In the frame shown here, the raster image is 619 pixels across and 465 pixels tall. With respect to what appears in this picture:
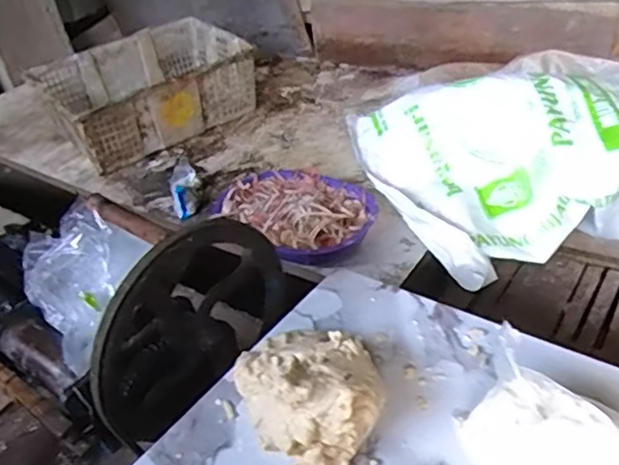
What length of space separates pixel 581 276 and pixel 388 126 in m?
0.49

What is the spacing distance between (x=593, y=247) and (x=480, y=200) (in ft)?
0.79

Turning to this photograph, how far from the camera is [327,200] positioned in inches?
43.79

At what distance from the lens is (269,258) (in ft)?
2.61

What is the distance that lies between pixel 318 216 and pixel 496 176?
0.31 meters

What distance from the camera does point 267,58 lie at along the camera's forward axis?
1900 mm

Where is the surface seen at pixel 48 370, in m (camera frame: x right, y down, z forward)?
(-0.281, 0.148, 0.700)

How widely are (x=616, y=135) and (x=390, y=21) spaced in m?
0.88

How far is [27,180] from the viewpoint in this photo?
1.67 metres

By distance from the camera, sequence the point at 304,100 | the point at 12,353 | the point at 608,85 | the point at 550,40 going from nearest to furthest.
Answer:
1. the point at 12,353
2. the point at 608,85
3. the point at 550,40
4. the point at 304,100

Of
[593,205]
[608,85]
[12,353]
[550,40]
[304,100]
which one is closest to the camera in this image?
[12,353]

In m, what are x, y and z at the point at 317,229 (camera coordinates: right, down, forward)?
(0.013, -0.005, 1.057)

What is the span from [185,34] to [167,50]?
0.07 meters

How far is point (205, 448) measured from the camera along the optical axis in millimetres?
589

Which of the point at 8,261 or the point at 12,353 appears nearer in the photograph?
the point at 12,353

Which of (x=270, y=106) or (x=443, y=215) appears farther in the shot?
(x=270, y=106)

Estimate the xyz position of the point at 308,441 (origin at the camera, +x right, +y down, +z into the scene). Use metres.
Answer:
(0.000, 0.176, 0.534)

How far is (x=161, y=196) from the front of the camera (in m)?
1.32

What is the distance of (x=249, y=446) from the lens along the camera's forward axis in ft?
1.90

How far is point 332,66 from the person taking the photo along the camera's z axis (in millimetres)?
1772

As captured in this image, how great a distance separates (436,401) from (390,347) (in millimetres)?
81

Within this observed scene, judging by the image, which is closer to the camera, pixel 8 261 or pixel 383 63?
pixel 8 261

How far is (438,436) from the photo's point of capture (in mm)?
554
